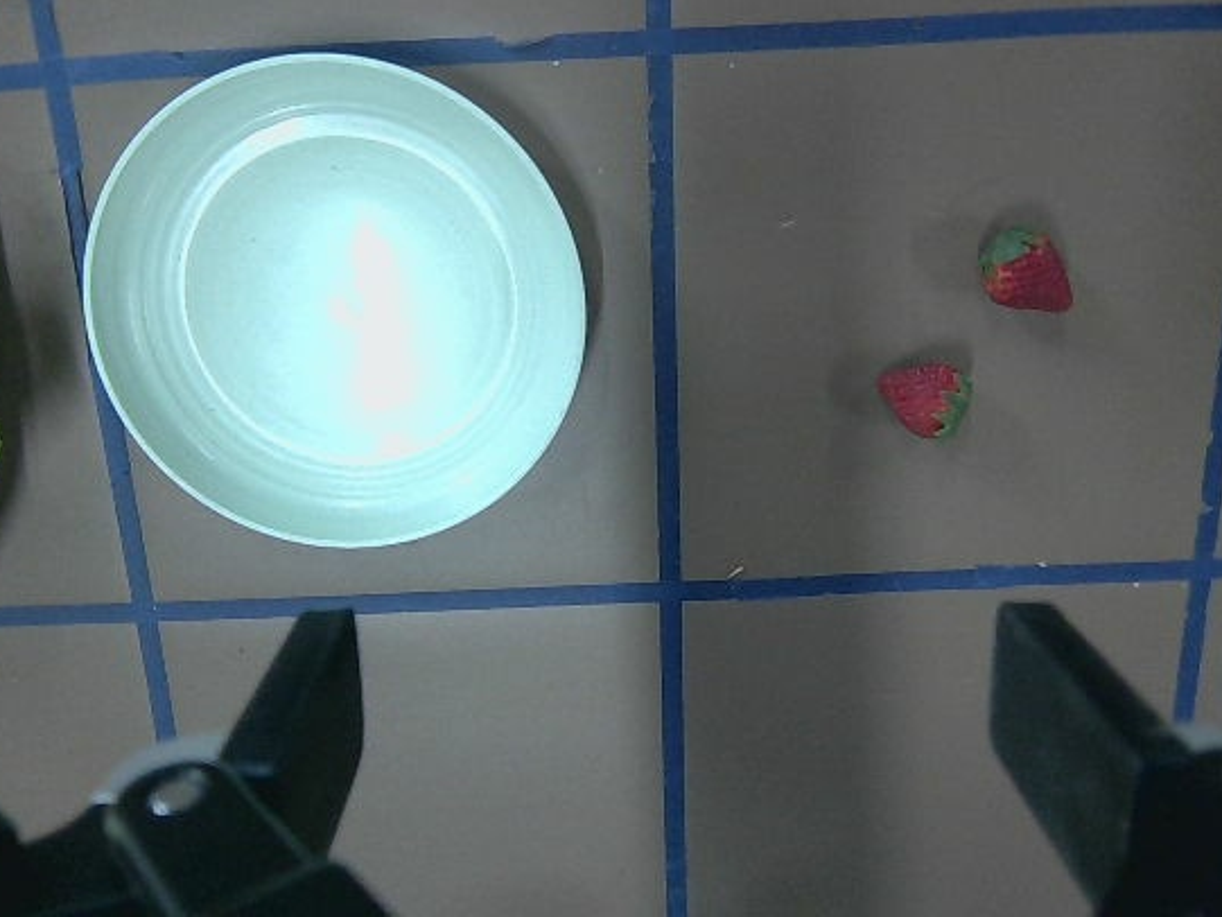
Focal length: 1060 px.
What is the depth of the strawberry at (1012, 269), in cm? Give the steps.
Actual span ≈ 3.0 cm
Endpoints: (983, 269), (1065, 269)
Apparent span = 1065 - 983 = 82 px
Depth = focal length * actual span / apparent span = 1060 * 3.0 / 82 = 38.8 cm
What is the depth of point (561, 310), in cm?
42.4
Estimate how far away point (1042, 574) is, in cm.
47.4
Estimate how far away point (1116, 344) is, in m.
0.446
